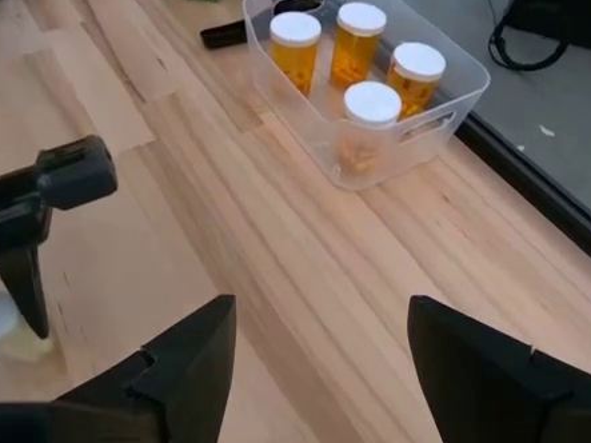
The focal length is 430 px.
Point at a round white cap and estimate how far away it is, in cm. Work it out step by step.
Location: (296, 28)
Opposite edges: (271, 29), (320, 29)
Span in pixels = 320 - 271 = 49 px
Actual span ≈ 4.4 cm
Depth = focal length × actual span / span in pixels = 430 × 4.4 / 49 = 38.6 cm
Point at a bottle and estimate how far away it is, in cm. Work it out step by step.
Location: (362, 20)
Opposite edges: (335, 43), (375, 48)
Span in pixels = √((375 - 335)² + (48 - 43)²) = 40 px
Actual span ≈ 3.8 cm
Depth = focal length × actual span / span in pixels = 430 × 3.8 / 40 = 40.9 cm
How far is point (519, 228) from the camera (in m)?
0.367
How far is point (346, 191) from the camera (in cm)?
37.5
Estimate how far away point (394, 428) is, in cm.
27.5
